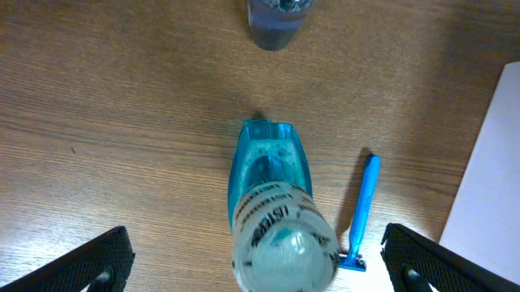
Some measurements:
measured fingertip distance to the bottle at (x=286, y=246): 27 mm
